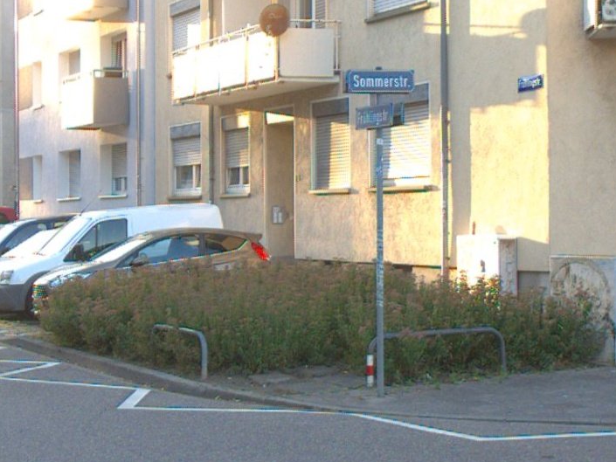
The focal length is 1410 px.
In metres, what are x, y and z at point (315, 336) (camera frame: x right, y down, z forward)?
(0.08, 1.10, 15.37)

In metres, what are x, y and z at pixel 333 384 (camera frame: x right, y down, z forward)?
(0.24, 1.40, 13.56)

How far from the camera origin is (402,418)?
1159 cm

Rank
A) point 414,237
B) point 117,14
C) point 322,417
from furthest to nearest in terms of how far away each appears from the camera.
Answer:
point 117,14 → point 414,237 → point 322,417

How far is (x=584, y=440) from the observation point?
1031cm

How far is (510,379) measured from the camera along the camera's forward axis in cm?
1382

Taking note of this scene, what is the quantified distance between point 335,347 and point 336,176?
10.7 metres

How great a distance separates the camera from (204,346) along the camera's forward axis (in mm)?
14850

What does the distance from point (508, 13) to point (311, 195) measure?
7028 millimetres

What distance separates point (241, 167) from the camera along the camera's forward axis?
98.5 feet

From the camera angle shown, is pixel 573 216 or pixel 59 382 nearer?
pixel 59 382

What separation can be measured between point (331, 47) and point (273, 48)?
1045 mm

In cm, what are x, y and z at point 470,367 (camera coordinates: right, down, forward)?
(166, 133, 1461)

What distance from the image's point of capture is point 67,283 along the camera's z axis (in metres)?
18.8

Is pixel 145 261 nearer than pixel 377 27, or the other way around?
pixel 145 261

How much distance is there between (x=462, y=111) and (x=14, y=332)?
24.9 feet

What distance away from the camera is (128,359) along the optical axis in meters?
15.9

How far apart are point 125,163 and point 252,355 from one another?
22826 millimetres

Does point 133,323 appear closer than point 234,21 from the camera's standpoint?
Yes

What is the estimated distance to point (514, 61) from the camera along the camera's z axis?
20.9 meters

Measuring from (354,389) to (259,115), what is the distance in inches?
636

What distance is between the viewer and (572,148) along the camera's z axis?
65.5ft

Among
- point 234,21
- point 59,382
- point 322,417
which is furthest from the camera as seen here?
point 234,21
